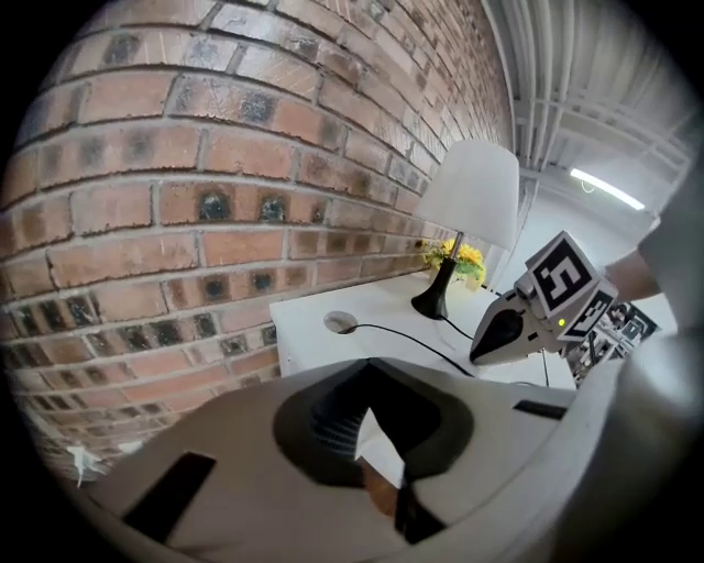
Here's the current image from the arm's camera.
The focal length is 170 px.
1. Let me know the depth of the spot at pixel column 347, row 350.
Somewhere near 22.1 cm.
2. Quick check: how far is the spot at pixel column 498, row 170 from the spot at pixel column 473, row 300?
Estimated: 42.7 cm.
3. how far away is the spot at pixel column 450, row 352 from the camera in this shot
26.0 cm, roughly.
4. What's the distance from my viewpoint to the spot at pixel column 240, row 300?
It's roughly 22.3 cm from the lens.
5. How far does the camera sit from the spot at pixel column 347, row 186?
Somewhere near 26.8 cm.
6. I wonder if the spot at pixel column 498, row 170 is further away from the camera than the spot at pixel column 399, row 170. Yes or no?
No
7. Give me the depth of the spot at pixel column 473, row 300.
50.2 cm or so.
